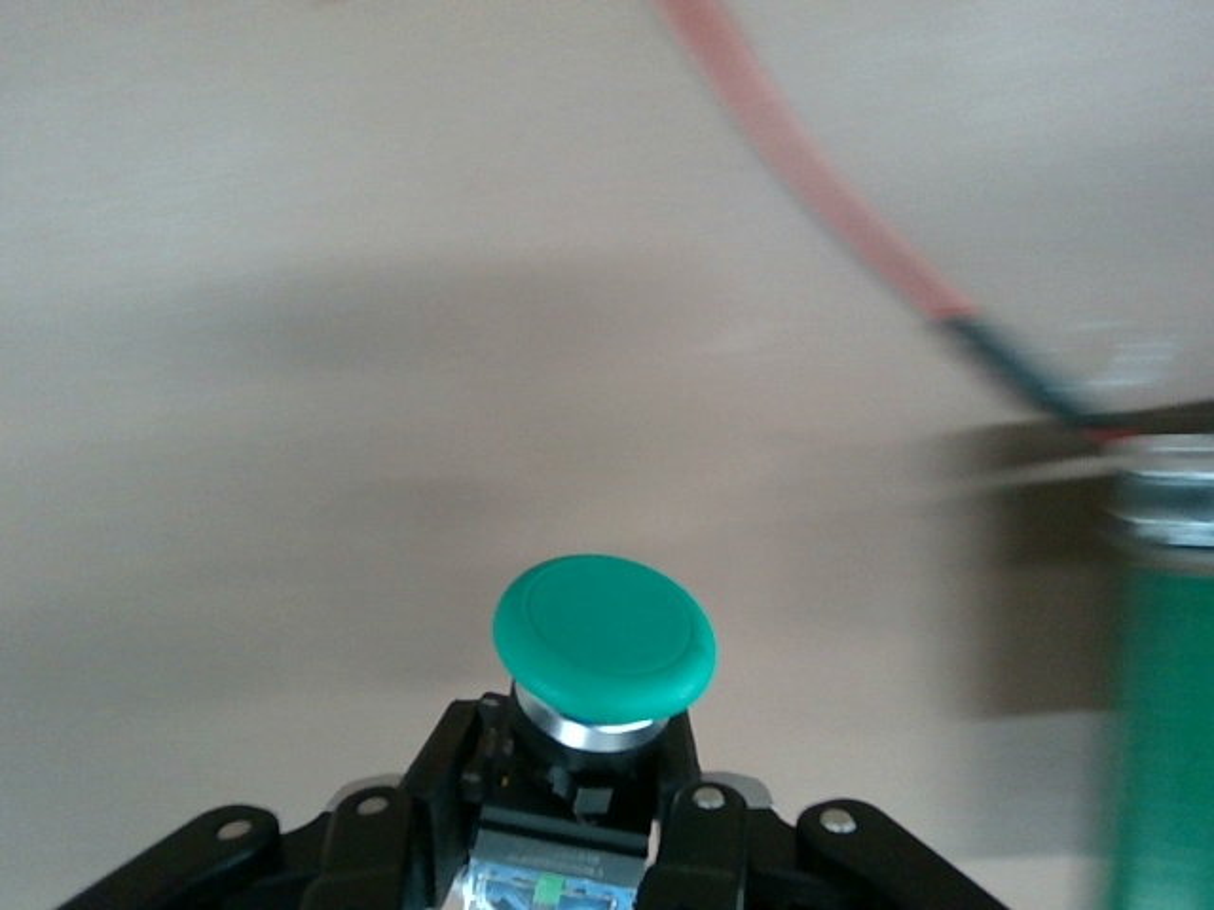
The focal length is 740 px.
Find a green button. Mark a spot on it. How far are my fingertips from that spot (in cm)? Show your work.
Where the fingertips would meet: at (566, 741), depth ≈ 16.4 cm
Green button: at (602, 636), depth ≈ 12.5 cm
Forward = object depth - fingertip depth = 12.5 - 16.4 = -3.9 cm
Right of the fingertips ≈ 0.9 cm
Down from the fingertips ≈ -3.3 cm
Distance = sqrt(forward^2 + right^2 + down^2) = sqrt((-3.9)^2 + 0.9^2 + (-3.3)^2) = 5.2 cm
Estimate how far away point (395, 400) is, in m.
0.236
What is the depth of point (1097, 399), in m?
0.228
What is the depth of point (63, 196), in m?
0.217
